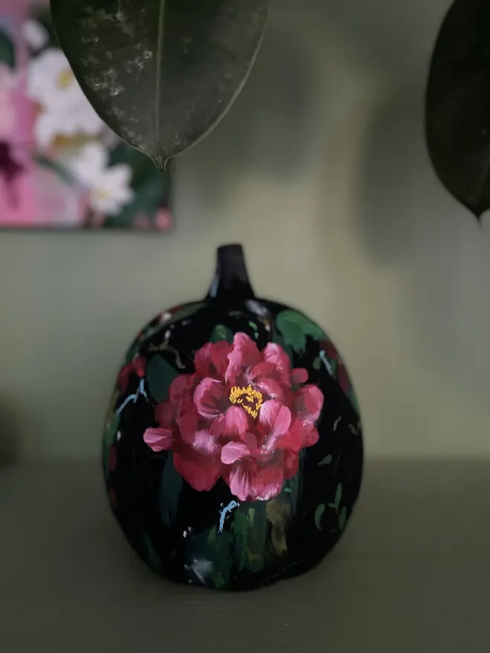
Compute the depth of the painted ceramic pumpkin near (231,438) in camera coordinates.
About 43.0 centimetres from the camera.

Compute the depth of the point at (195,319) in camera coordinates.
About 46.2 centimetres from the camera.

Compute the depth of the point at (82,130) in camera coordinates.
About 61.3 centimetres from the camera.

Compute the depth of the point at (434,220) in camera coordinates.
About 62.7 centimetres from the camera.

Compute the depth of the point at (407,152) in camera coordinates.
About 62.2 centimetres from the camera.

